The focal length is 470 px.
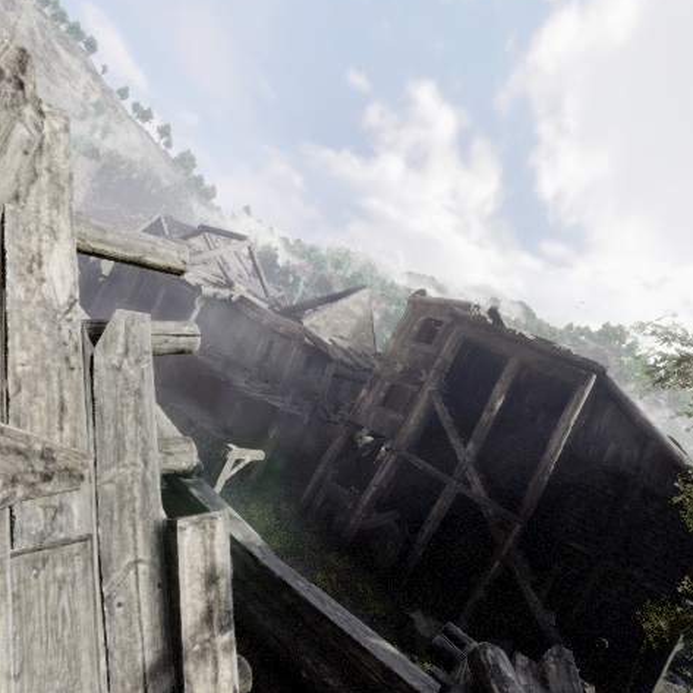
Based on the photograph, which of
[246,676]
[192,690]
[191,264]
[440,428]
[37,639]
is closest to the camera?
[37,639]

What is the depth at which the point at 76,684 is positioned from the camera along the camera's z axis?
215 cm

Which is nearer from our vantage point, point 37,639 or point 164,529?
point 37,639

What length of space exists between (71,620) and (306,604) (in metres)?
3.35

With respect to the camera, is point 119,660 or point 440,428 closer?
point 119,660

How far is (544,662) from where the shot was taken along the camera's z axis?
6636 mm

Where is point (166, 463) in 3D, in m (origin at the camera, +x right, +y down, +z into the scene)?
(-1.15, 0.75, 2.88)

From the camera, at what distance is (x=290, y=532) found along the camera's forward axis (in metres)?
16.4

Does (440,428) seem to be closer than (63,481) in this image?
No

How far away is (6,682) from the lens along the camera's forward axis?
1.94 metres

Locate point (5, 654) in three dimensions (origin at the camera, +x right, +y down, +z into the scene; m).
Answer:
(-1.55, 1.39, 1.96)

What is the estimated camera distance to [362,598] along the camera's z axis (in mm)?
14590

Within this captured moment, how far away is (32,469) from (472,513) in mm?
17566

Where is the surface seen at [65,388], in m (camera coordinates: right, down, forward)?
(-1.53, 0.24, 2.48)

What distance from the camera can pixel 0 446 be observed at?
2.14 metres

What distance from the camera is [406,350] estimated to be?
59.6 feet

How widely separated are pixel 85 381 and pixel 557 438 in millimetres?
15267

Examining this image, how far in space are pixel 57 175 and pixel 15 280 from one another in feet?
2.51

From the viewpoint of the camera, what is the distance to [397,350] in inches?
721

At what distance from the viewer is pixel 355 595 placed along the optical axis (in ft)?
47.8

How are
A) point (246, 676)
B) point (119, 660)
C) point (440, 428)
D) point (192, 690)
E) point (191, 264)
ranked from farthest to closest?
point (191, 264), point (440, 428), point (246, 676), point (192, 690), point (119, 660)

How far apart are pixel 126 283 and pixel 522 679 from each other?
27846mm

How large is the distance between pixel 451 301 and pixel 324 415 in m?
7.63
